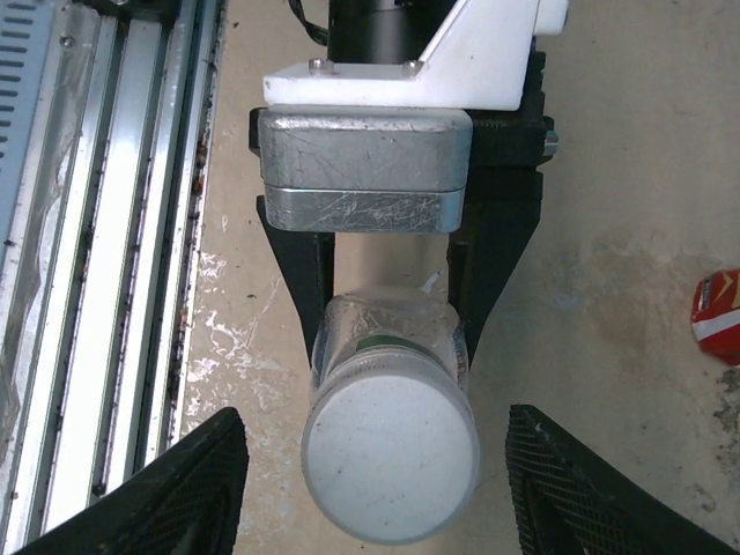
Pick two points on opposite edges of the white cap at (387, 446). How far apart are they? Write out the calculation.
Physical size: about 3.8 cm
Endpoints: (302, 446), (479, 446)
Apparent size = 479 - 302 = 177 px
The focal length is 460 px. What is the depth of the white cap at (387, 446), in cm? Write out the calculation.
Depth = focal length * physical size / apparent size = 460 * 3.8 / 177 = 9.9 cm
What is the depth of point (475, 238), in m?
0.152
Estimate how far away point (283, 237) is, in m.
0.152
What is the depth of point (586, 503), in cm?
6.1
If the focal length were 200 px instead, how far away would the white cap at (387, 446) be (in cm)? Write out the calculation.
Depth = focal length * physical size / apparent size = 200 * 3.8 / 177 = 4.3 cm
